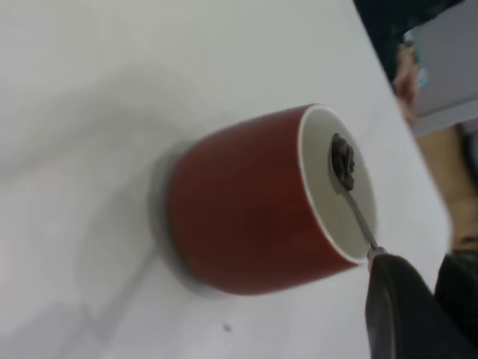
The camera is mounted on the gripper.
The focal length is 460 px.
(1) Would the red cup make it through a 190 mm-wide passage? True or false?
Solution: True.
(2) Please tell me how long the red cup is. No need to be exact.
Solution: About 122 mm.
